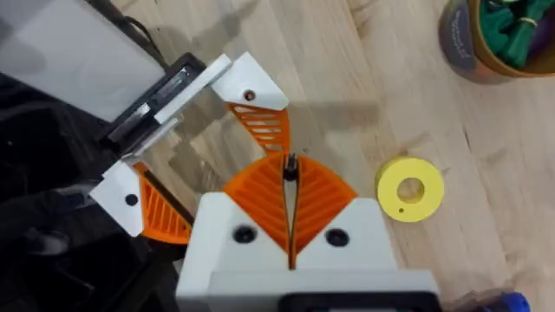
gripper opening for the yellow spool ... 0.09 m.
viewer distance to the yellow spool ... 0.43 m.
